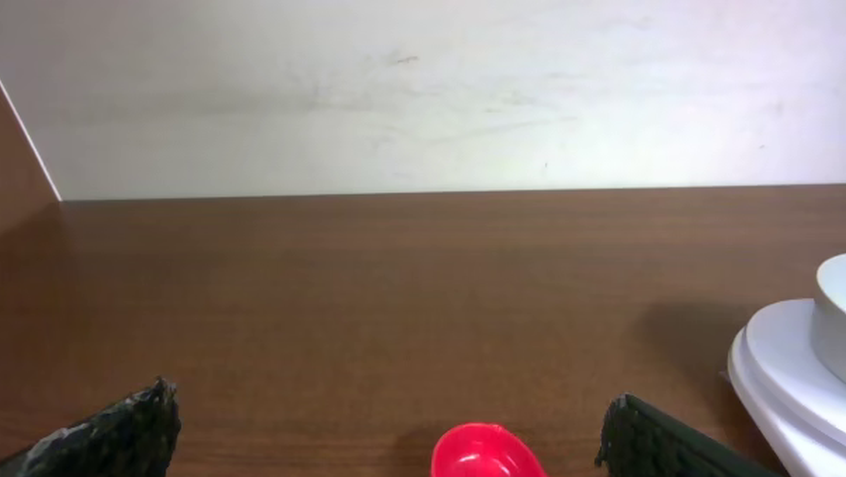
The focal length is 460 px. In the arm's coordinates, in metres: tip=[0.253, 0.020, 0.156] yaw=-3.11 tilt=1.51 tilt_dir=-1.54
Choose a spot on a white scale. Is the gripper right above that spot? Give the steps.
White scale: pixel (793, 393)
Where the gripper would land: below the picture
Error right in the picture ≈ 0.215 m
Error up in the picture ≈ 0.115 m
Picture right, in the arm's axes = (cos(yaw), sin(yaw)) = (cos(-3.11), sin(-3.11)) = (-1.000, -0.032)
Picture up, in the arm's axes = (-sin(yaw), cos(yaw)) = (0.032, -1.000)
Move = error right * picture right + error up * picture up = 0.215 * (-1.000, -0.032) + 0.115 * (0.032, -1.000) = (-0.211, -0.122) m
New position = tip + move = (0.253, 0.020) + (-0.211, -0.122) = (0.042, -0.102) m
Distance to move = sqrt((-0.211)^2 + (-0.122)^2) = 0.244 m
Lined up (within 0.02 m)? 0.244 >= 0.02, so no
